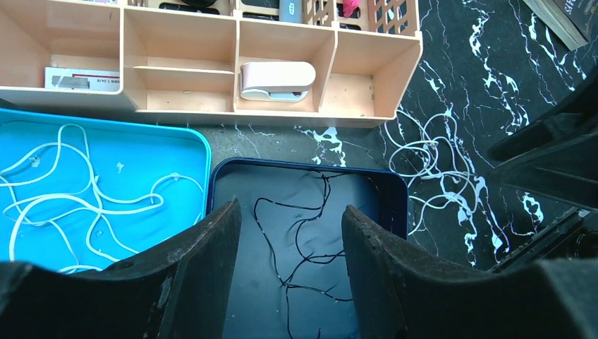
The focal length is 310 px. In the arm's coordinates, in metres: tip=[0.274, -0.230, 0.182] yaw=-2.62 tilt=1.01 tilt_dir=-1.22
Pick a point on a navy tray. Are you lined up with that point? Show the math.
Navy tray: at (247, 179)
Where the gripper would land if it went straight down: (246, 206)
Gap right in the picture ≈ 0.001 m
Gap up in the picture ≈ 0.027 m
Picture right, in the arm's axes = (cos(yaw), sin(yaw)) = (cos(-2.62), sin(-2.62)) = (-0.867, -0.498)
Picture up, in the arm's axes = (-sin(yaw), cos(yaw)) = (0.498, -0.867)
Move = gap right · picture right + gap up · picture up = 0.001 · (-0.867, -0.498) + 0.027 · (0.498, -0.867) = (0.013, -0.024) m
Goal = tip + move = (0.274, -0.230) + (0.013, -0.024) = (0.287, -0.254) m
Distance to move = √(0.013² + (-0.024)²) = 0.027 m
Lined up (within 0.02 m)? 0.027 ≥ 0.02, so no
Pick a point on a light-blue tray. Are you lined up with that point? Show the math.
Light-blue tray: at (159, 151)
Where the gripper would land if it went straight down: (246, 206)
Gap right in the picture ≈ -0.083 m
Gap up in the picture ≈ 0.051 m
Picture right, in the arm's axes = (cos(yaw), sin(yaw)) = (cos(-2.62), sin(-2.62)) = (-0.867, -0.498)
Picture up, in the arm's axes = (-sin(yaw), cos(yaw)) = (0.498, -0.867)
Move = gap right · picture right + gap up · picture up = -0.083 · (-0.867, -0.498) + 0.051 · (0.498, -0.867) = (0.097, -0.003) m
Goal = tip + move = (0.274, -0.230) + (0.097, -0.003) = (0.371, -0.233) m
Distance to move = √(0.097² + (-0.003)²) = 0.097 m
Lined up (within 0.02 m)? 0.097 ≥ 0.02, so no
